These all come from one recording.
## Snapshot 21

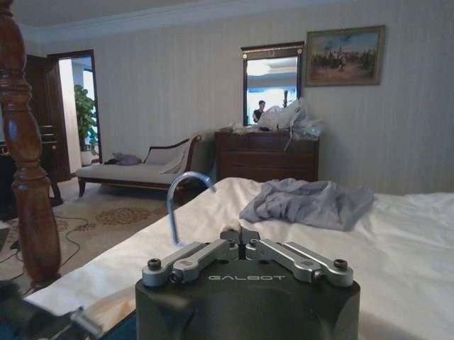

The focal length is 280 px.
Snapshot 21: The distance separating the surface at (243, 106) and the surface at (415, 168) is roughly 6.9 feet.
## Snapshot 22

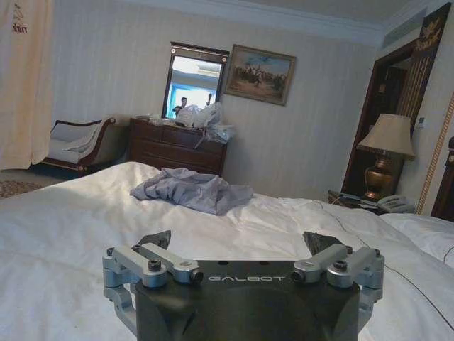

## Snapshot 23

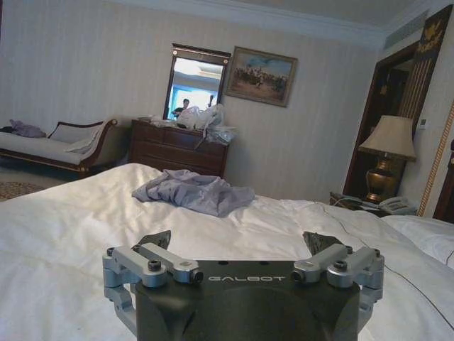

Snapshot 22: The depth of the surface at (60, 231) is 2.4 feet.
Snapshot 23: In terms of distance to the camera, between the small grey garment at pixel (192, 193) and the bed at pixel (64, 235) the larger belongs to the small grey garment.
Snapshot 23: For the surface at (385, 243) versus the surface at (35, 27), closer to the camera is the surface at (385, 243).
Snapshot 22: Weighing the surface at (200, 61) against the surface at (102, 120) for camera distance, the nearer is the surface at (102, 120).
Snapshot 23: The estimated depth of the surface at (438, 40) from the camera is 7.4 feet.
